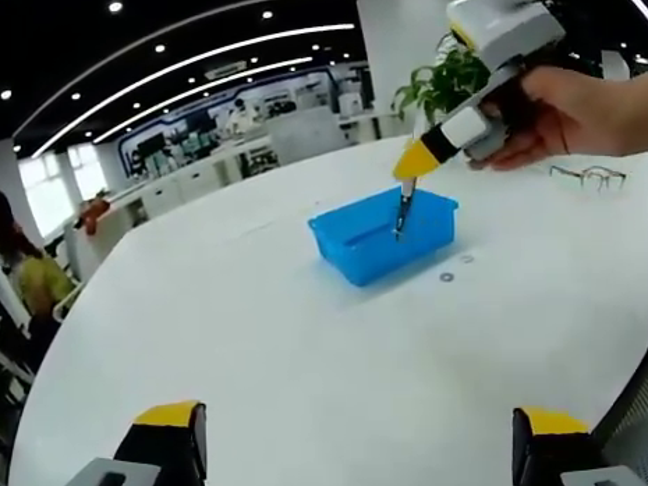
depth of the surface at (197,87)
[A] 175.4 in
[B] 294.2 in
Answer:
[A]
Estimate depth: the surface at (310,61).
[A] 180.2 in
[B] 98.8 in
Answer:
[A]
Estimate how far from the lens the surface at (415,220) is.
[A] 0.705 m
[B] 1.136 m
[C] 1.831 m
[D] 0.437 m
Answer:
[D]
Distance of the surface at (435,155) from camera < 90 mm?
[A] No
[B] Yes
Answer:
[A]
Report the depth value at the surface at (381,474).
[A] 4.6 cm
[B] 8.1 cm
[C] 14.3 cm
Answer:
[C]
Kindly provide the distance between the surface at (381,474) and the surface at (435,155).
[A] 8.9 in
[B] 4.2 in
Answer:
[A]
